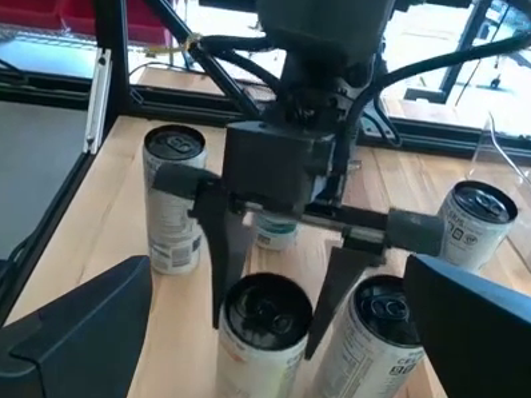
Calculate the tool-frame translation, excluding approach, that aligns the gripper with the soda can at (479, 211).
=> 18.6 centimetres right and 8.1 centimetres down
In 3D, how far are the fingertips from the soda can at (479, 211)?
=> 31.1 centimetres
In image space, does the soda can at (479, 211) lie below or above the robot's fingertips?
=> above
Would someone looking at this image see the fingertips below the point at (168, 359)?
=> no
